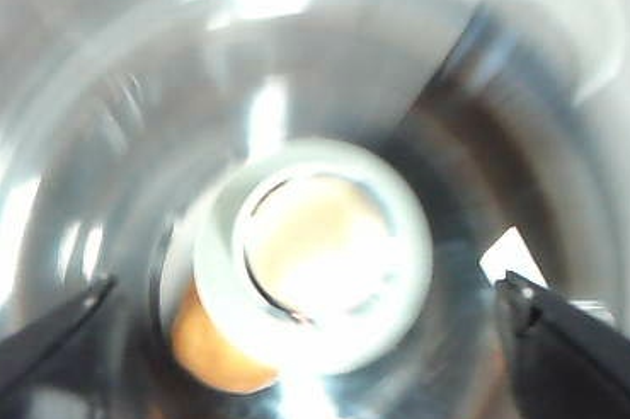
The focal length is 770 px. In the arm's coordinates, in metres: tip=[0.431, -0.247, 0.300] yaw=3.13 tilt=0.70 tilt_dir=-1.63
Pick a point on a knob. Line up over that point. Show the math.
Knob: pixel (309, 276)
Spot straight below the gripper: (299, 349)
Gap right in the image: about 0.003 m
Gap up in the image: about 0.018 m
Image right, in the arm's axes = (cos(yaw), sin(yaw)) = (cos(3.13), sin(3.13)) = (-1.000, 0.012)
Image up, in the arm's axes = (-sin(yaw), cos(yaw)) = (-0.012, -1.000)
Move = gap right * image right + gap up * image up = 0.003 * (-1.000, 0.012) + 0.018 * (-0.012, -1.000) = (-0.003, -0.018) m
Target = tip + move = (0.431, -0.247) + (-0.003, -0.018) = (0.428, -0.265) m
Length of the move = sqrt((-0.003)^2 + (-0.018)^2) = 0.018 m
Lined up before the move (within 0.02 m)? 0.018 < 0.02, so yes
